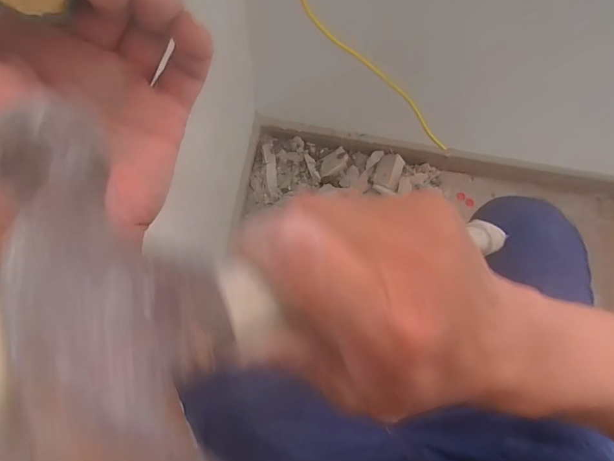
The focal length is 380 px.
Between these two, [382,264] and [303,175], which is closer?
[382,264]

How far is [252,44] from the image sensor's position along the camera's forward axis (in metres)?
0.82

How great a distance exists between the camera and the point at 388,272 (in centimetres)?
11.9

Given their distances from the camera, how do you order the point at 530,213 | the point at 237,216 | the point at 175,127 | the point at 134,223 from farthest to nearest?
the point at 237,216 → the point at 530,213 → the point at 175,127 → the point at 134,223

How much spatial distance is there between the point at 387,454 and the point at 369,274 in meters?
0.37

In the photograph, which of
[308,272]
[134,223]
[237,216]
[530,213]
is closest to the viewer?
[308,272]

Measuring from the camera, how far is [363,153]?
891mm

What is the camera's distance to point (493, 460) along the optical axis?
388 mm

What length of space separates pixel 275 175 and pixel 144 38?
0.68m

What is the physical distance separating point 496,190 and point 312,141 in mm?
448

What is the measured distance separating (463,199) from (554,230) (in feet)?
1.61

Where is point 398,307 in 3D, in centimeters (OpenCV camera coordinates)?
(2.7, 2.3, 11.4)

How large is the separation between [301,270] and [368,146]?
31.26 inches

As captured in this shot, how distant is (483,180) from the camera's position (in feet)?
2.95

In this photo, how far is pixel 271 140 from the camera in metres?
0.86

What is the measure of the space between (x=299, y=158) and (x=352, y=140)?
12.6 cm

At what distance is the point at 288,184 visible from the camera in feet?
2.76

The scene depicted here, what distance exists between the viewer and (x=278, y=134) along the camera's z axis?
857 millimetres

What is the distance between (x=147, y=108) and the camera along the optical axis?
0.17m

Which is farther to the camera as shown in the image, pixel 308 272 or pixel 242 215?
pixel 242 215

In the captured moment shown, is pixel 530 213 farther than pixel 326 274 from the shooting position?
Yes

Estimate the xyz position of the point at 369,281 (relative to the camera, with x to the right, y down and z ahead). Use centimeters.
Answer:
(1.9, 1.5, 11.5)

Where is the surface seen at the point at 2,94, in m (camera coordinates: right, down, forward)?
(-0.099, -0.044, 0.119)
